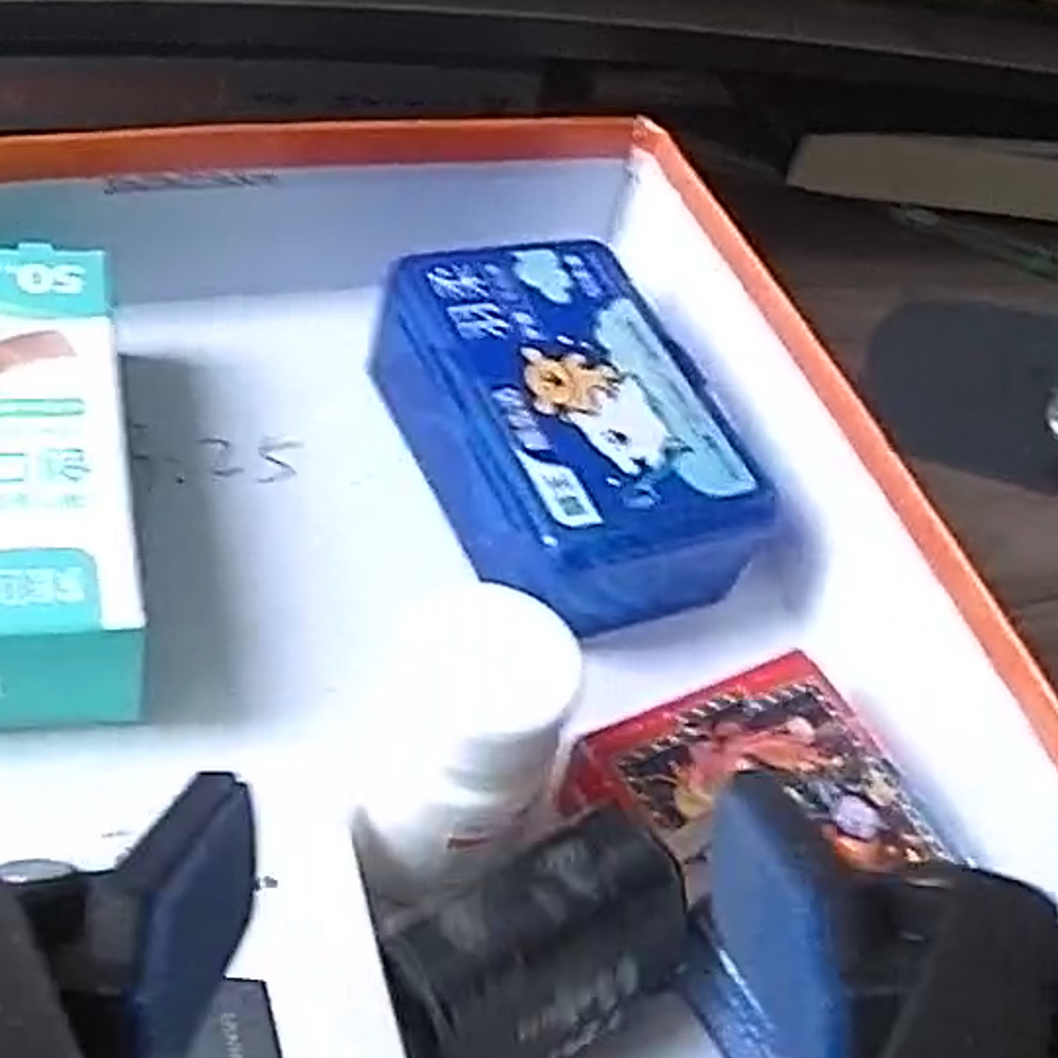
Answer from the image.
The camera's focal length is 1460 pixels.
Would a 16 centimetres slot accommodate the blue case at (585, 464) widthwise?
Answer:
yes
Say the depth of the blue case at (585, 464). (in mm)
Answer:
291 millimetres
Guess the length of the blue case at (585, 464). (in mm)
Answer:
94 millimetres
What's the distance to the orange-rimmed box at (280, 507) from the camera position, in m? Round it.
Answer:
0.31 metres
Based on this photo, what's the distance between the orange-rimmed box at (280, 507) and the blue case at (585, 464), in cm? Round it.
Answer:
7 centimetres
